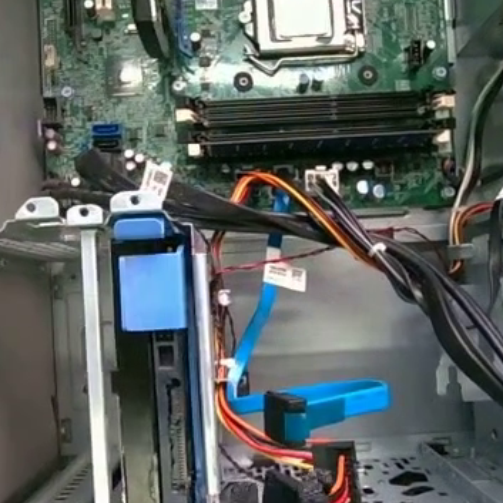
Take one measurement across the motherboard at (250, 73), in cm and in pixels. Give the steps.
Actual size ≈ 24.2 cm
Opposite edges: (43, 73), (450, 73)
Size in the image = 450 − 43 = 407 px
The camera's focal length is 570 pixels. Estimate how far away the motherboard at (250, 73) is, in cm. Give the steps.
Distance = focal length × actual size ÷ size in the image = 570 × 24.2 ÷ 407 = 33.9 cm
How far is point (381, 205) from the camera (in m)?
0.339
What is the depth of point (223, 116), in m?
0.326
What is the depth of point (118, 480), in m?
0.202
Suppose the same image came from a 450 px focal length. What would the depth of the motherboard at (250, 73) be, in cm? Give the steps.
Distance = focal length × actual size ÷ size in the image = 450 × 24.2 ÷ 407 = 26.8 cm
